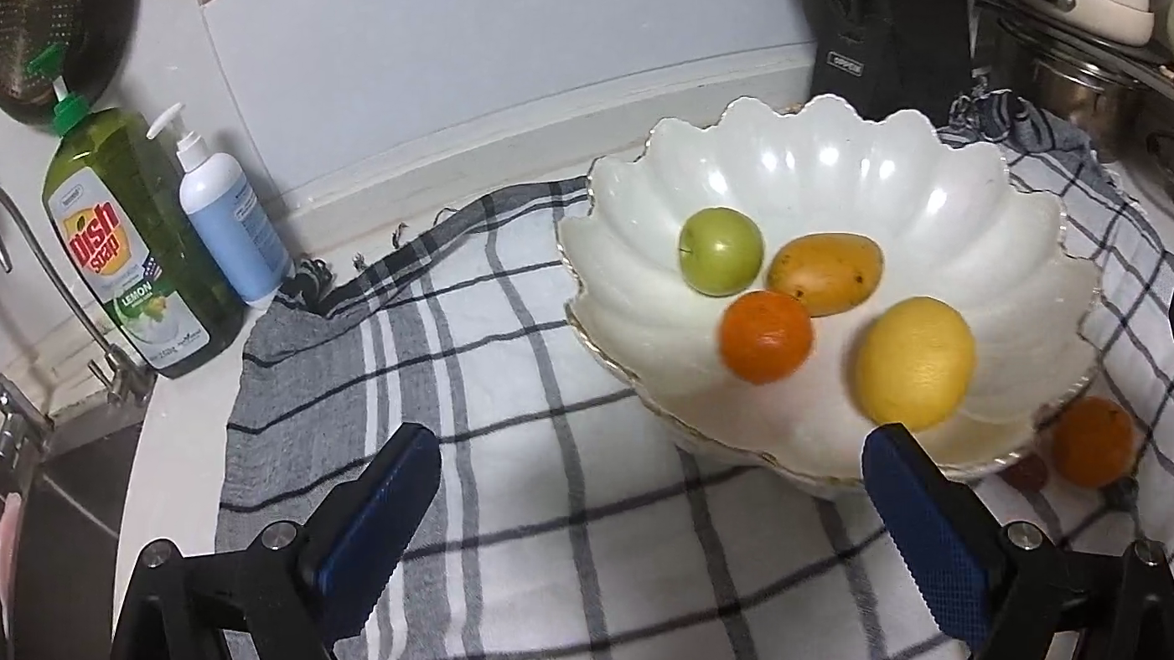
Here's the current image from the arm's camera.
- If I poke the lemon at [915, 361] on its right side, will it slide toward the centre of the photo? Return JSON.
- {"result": "yes"}
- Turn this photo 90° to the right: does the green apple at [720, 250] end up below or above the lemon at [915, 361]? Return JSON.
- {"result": "above"}
